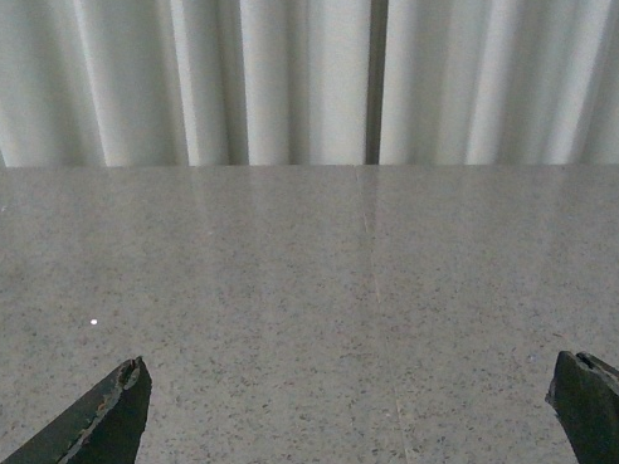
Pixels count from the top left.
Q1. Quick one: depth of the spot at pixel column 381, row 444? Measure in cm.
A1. approximately 27.3 cm

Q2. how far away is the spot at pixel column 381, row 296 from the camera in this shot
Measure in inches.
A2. approximately 15.9 in

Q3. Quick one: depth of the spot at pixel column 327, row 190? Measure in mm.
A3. approximately 594 mm

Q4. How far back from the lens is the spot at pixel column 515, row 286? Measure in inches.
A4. approximately 16.5 in

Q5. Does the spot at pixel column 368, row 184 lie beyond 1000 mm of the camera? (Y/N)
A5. N

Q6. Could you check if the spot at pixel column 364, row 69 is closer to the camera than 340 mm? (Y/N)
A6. N

